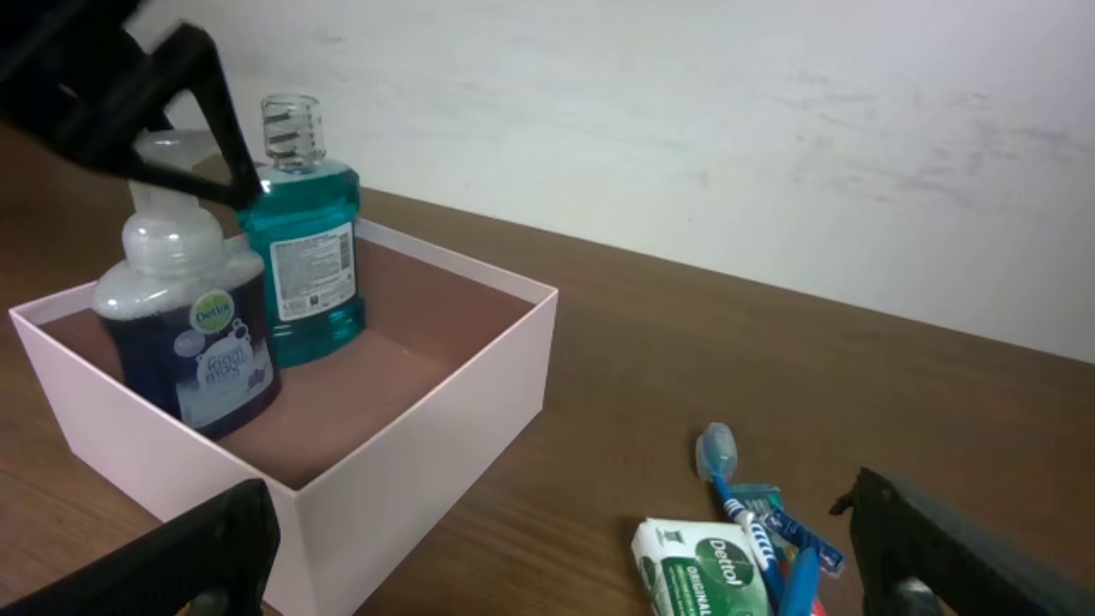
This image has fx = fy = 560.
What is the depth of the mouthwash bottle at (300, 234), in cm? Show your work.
Real span: about 17.4 cm
Edge pixels: (295, 95), (306, 362)
Span in the image = sqrt((306 - 295)^2 + (362 - 95)^2) = 267 px
Distance = focal length * real span / span in the image = 560 * 17.4 / 267 = 36.5 cm
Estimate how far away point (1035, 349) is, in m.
0.535
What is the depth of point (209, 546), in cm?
7.2
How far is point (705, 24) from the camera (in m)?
0.507
